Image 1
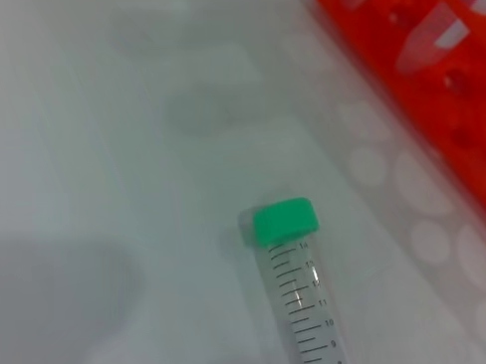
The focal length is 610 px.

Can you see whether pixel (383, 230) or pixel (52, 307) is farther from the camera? pixel (383, 230)
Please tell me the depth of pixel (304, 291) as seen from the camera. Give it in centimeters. 18.5
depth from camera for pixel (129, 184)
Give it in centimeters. 19.1
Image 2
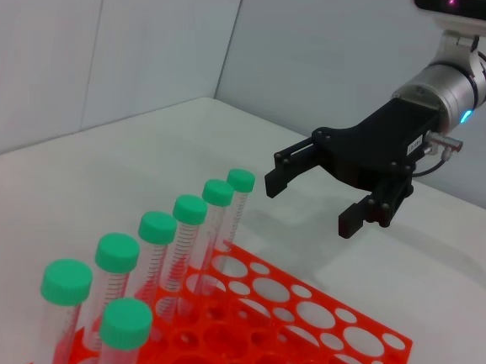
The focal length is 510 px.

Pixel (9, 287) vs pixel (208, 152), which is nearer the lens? pixel (9, 287)
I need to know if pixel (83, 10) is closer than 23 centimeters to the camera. No.
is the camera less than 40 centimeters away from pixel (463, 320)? No.
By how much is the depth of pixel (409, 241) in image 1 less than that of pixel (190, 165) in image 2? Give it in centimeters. 43.0
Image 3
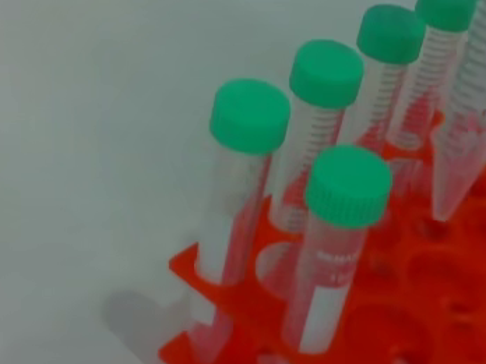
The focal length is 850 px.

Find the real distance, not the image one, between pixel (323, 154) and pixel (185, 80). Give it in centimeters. 21.7
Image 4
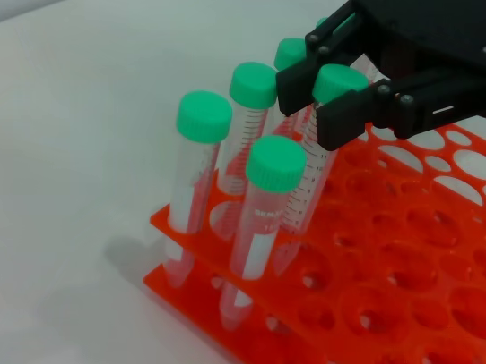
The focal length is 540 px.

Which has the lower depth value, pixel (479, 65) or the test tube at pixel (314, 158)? pixel (479, 65)
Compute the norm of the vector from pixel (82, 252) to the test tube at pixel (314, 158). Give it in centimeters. 13.0
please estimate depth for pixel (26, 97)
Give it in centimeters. 35.9
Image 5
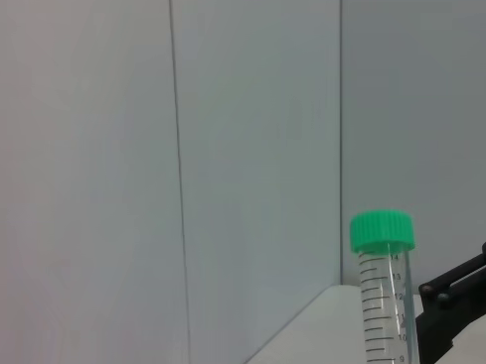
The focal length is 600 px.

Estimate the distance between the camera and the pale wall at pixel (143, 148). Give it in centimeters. 43.6
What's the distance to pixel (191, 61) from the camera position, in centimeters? 48.0
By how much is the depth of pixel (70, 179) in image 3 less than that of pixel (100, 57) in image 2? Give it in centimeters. 25.7
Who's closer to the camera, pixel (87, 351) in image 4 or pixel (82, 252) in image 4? pixel (87, 351) in image 4
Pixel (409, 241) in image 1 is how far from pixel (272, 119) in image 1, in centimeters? 6.5
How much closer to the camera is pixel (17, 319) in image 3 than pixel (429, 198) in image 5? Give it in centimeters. 48.5
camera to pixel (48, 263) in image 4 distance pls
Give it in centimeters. 26.9
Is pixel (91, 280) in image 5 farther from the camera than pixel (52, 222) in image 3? Yes.
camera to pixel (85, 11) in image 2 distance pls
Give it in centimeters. 55.0
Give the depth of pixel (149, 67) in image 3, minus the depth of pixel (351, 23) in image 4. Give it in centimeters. 19.5
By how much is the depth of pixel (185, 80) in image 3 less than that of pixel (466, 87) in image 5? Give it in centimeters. 31.0
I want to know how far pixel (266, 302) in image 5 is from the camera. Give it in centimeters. 64.6
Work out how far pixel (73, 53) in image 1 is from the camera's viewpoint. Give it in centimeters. 20.1
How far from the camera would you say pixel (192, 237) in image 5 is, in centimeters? 50.4
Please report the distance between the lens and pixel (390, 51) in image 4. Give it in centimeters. 21.3
